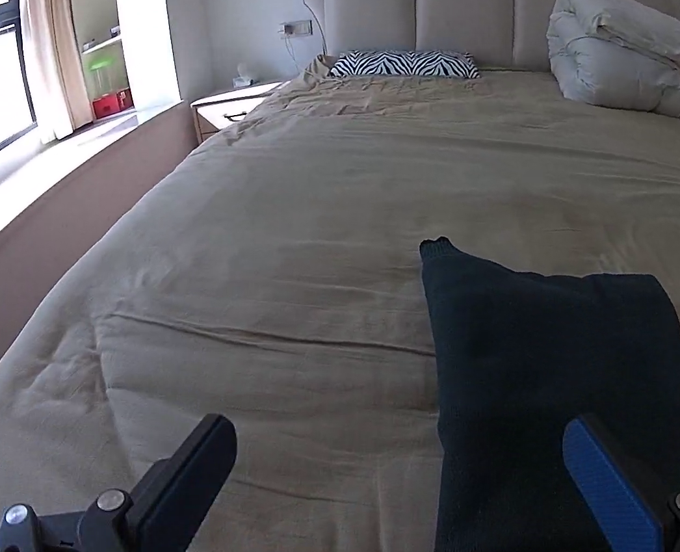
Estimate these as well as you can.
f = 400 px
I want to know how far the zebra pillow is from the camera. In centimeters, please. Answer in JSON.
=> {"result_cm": 148.1}
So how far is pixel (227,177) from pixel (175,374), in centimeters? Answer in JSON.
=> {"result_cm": 46.4}
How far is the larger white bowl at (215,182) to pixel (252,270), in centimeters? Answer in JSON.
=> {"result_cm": null}
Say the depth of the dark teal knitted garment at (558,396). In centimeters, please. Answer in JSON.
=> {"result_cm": 22.5}
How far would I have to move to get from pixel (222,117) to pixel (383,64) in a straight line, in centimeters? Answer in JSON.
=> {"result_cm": 84.1}
